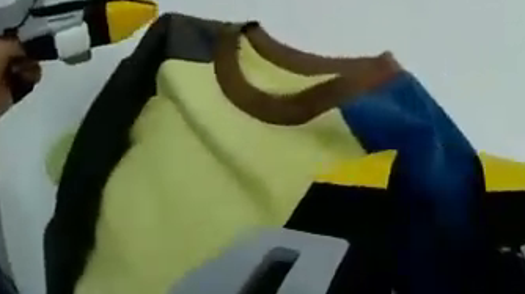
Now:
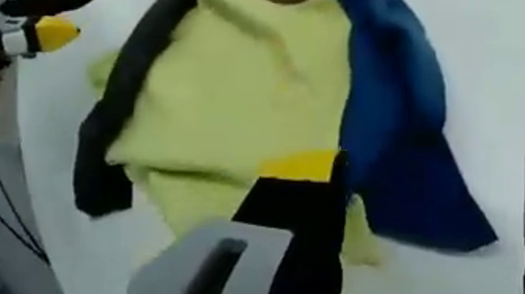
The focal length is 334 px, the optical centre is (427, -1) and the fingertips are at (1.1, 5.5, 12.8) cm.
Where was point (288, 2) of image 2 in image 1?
[277, 121]
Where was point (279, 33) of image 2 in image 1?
[261, 179]
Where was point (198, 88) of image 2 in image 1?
[162, 239]
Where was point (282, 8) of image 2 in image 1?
[267, 130]
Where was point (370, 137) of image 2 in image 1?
out of view
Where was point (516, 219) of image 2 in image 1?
out of view
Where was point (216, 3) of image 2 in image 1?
[178, 104]
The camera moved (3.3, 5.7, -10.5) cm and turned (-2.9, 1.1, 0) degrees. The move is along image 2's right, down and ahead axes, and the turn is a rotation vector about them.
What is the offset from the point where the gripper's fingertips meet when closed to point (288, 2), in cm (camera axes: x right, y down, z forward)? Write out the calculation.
In image 1: (277, 121)
Lens distortion: too large to triangulate
Depth ~ 27.4 cm
Right of the camera ~ -12.2 cm
Down from the camera ~ 0.2 cm
Offset = (right, down, depth) - fingertips = (-12.2, 0.2, 27.4) - (1.1, 5.5, 12.8) = (-13.3, -5.3, 14.6) cm
Between the fingers? no
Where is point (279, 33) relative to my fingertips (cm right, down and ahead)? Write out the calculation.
In image 1: (261, 179)
Lens distortion: too large to triangulate
Depth ~ 24.8 cm
Right of the camera ~ -11.9 cm
Down from the camera ~ 2.7 cm
Offset = (right, down, depth) - fingertips = (-11.9, 2.7, 24.8) - (1.1, 5.5, 12.8) = (-13.0, -2.8, 12.0) cm
Between the fingers? no
